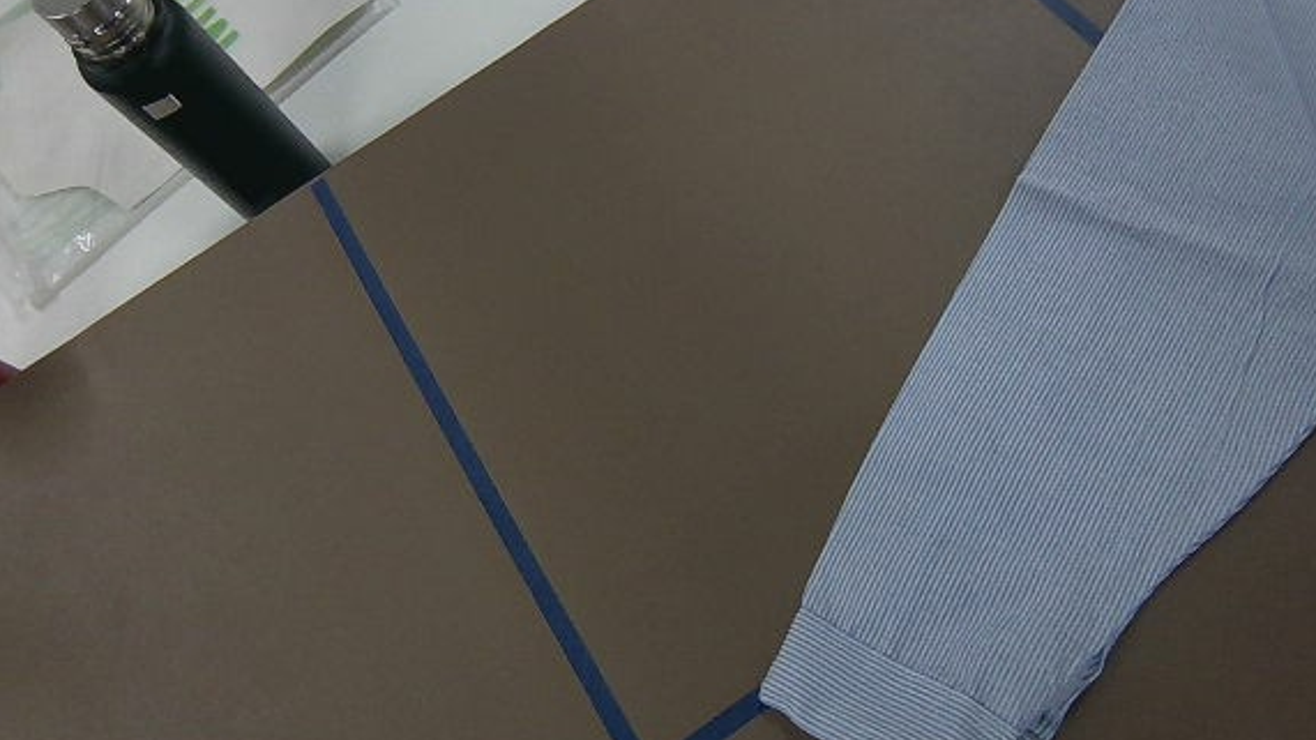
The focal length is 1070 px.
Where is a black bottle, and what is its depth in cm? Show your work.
Position in the image: (141, 49)
Edges: (133, 121), (215, 43)
Span in pixels = sqrt((215 - 133)^2 + (121 - 43)^2) = 113 px
Physical span: about 6.6 cm
Depth = focal length * physical span / span in pixels = 1070 * 6.6 / 113 = 62.5 cm
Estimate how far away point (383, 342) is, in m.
0.595
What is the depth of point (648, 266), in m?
0.581
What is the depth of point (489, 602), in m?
0.520
